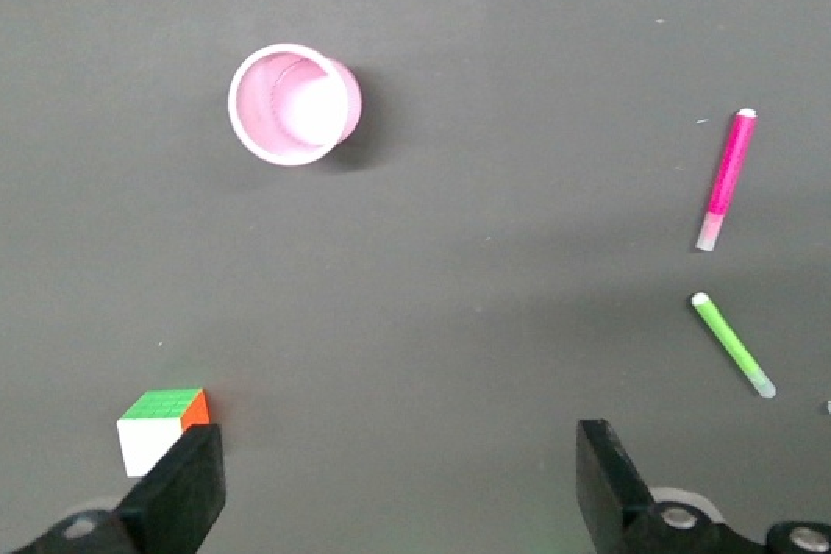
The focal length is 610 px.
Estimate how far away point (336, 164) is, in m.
0.564
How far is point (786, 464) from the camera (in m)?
0.623
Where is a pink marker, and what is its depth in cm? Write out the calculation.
Pixel: (742, 128)
Edges: (704, 250), (749, 107)
Span in pixels = √((749 − 704)² + (250 − 107)²) = 150 px
Actual span ≈ 13.6 cm
Distance from the camera = focal length × actual span / span in pixels = 610 × 13.6 / 150 = 55.3 cm
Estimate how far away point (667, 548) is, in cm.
9.8
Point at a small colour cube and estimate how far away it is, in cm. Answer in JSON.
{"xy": [163, 414], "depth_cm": 57.4}
